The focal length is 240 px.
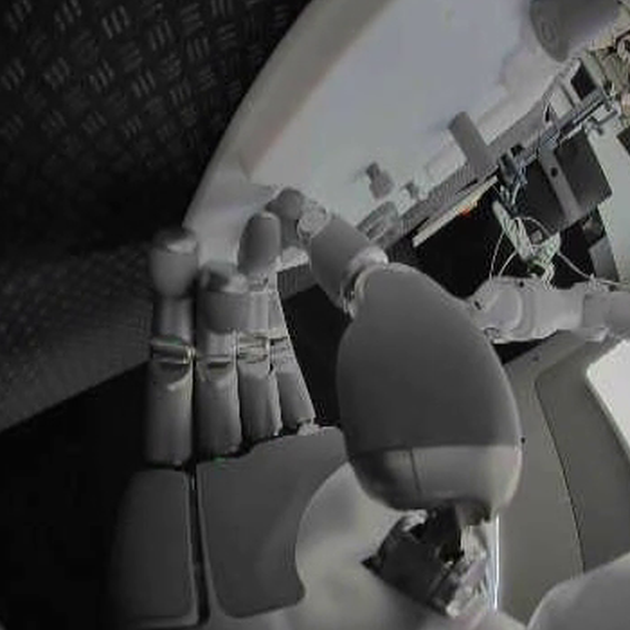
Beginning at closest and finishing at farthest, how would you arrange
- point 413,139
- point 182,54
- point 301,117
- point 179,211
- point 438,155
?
point 182,54
point 301,117
point 179,211
point 413,139
point 438,155

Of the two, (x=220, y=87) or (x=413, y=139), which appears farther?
(x=413, y=139)

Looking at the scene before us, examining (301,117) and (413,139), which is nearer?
(301,117)

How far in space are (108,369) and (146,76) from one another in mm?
223

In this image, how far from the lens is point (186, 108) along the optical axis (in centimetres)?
5.9

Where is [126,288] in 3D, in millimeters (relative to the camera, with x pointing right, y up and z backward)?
(-107, 10, -113)

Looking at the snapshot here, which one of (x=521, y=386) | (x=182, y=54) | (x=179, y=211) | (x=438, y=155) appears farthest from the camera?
(x=521, y=386)

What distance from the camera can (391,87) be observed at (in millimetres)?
71

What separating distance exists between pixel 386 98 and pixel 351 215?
5.77 inches

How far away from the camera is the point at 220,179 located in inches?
3.36

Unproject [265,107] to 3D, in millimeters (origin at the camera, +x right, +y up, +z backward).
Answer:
(-16, 52, -64)

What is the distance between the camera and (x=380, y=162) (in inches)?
4.92

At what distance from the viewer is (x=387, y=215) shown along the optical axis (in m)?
0.263

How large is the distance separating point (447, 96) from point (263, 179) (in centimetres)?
10.2

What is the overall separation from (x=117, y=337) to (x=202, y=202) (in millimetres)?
129

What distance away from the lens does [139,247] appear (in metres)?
0.095

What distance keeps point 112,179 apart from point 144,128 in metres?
0.019

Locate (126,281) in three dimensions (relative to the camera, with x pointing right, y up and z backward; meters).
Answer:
(-0.102, 0.013, -0.108)

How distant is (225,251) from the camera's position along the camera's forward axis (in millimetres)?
138

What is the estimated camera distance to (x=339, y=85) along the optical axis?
2.35 inches

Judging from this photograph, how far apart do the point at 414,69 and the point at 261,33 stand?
0.056 metres

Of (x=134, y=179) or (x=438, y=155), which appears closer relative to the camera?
(x=134, y=179)

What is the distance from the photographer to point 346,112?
7.2 cm
